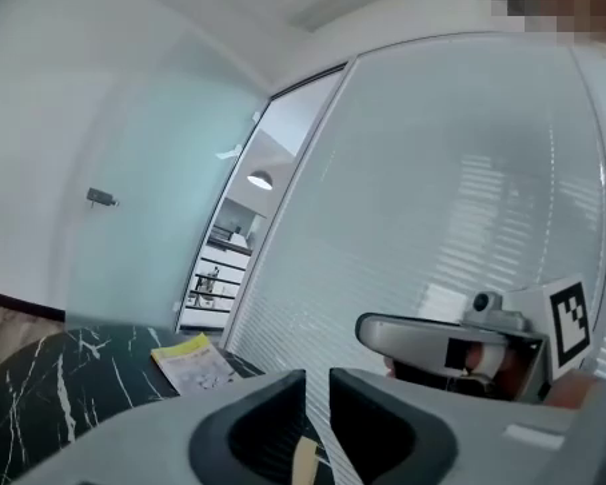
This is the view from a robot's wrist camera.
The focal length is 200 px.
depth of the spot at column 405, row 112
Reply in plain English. I'd say 65.5 centimeters.
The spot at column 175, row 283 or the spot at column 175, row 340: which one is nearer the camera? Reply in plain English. The spot at column 175, row 340 is closest.
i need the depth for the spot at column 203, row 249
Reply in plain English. That's 164.7 centimeters.
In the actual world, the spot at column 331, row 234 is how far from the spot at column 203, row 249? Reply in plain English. About 135.0 centimeters apart.
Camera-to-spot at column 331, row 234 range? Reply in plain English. Estimated at 69.1 centimeters.
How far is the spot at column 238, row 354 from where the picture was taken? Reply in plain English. Roughly 81.7 centimeters.
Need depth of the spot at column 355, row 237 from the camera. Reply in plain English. 62.6 centimeters, roughly.
